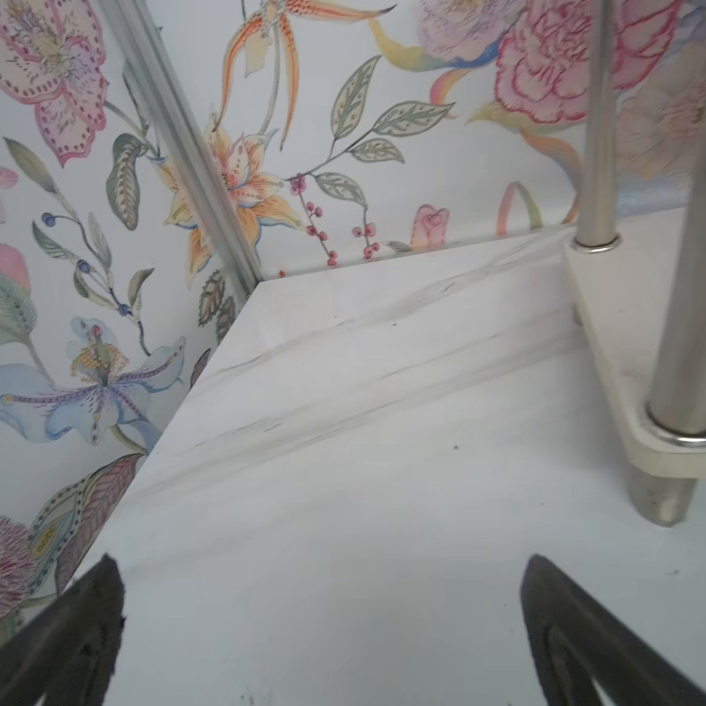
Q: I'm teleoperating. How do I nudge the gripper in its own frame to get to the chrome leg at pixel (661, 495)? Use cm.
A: right: 16.6 cm, down: 6.0 cm, forward: 8.4 cm
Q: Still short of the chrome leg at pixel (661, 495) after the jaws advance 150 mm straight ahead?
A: nope
